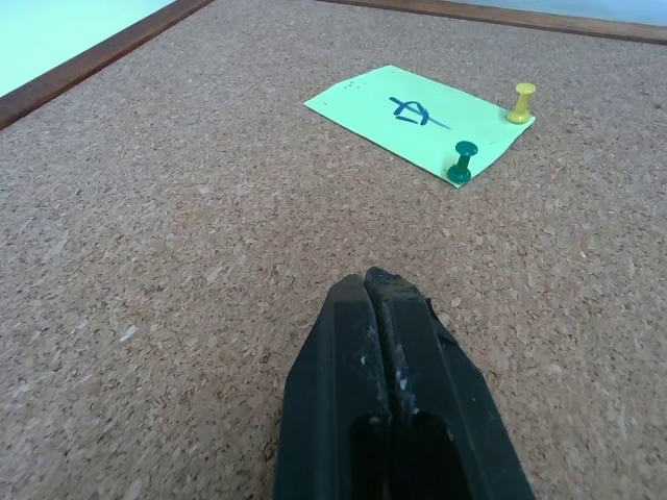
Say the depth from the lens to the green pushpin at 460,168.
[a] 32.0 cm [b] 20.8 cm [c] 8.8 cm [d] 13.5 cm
[d]
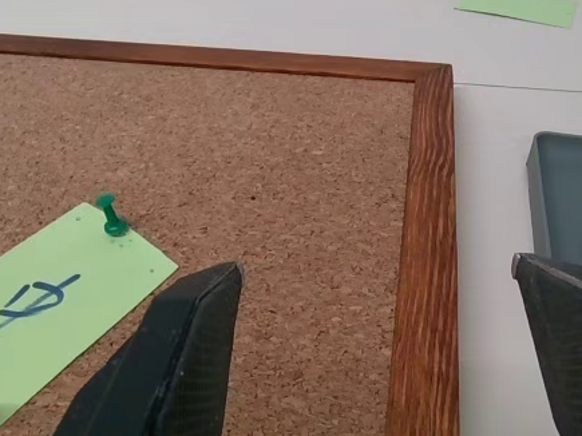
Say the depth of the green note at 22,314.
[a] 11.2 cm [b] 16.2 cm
[b]
